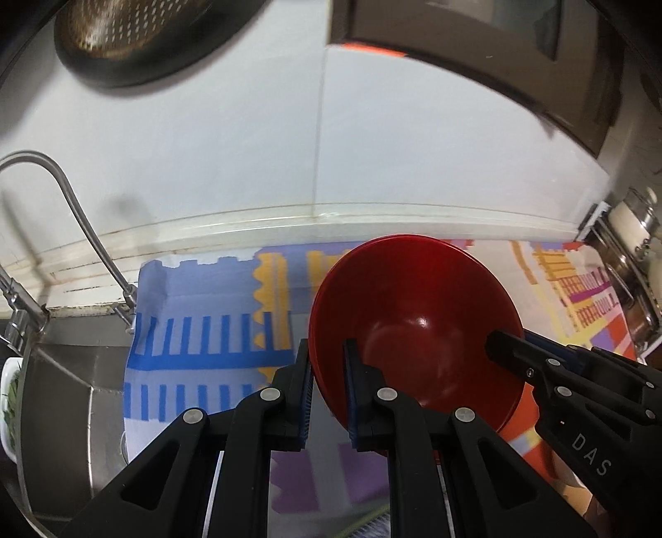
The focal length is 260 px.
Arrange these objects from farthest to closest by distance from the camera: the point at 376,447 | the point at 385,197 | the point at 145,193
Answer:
the point at 385,197
the point at 145,193
the point at 376,447

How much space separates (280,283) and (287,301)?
0.02 meters

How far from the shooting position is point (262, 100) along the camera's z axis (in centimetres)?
17.9

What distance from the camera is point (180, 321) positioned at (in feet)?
0.78

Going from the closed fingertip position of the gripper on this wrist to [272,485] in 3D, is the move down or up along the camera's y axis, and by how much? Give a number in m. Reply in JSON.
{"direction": "down", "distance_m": 0.130}

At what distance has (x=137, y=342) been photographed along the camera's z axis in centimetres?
20.0

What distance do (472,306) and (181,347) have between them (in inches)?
10.02

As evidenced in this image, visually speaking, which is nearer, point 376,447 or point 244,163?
point 376,447

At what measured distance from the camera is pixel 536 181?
294mm

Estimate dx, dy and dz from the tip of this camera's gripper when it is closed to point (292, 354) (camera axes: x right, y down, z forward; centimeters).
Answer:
(-3.4, 3.4, 10.1)

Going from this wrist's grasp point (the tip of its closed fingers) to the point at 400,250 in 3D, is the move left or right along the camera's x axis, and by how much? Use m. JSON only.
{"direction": "right", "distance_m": 0.040}

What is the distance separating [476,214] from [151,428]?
0.49 meters

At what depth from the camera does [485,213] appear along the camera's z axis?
0.34 meters

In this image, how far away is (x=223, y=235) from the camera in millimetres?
274

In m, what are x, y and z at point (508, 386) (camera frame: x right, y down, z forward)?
(0.089, 0.052, 0.094)

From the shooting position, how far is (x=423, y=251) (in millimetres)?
136

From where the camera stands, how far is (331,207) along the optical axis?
0.957ft

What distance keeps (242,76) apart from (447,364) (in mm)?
269

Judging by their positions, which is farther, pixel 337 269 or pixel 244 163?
pixel 244 163

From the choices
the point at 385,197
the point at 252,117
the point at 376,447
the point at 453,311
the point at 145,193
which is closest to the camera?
the point at 376,447

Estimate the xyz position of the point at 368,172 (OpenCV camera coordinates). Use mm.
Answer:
(45, -121, 262)

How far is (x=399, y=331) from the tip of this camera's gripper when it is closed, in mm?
49

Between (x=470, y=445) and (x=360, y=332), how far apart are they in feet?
0.33

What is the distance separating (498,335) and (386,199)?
231mm

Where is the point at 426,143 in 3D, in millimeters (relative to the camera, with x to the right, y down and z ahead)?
(110, -154, 240)

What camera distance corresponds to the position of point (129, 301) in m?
0.20

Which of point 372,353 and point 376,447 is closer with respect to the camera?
point 376,447
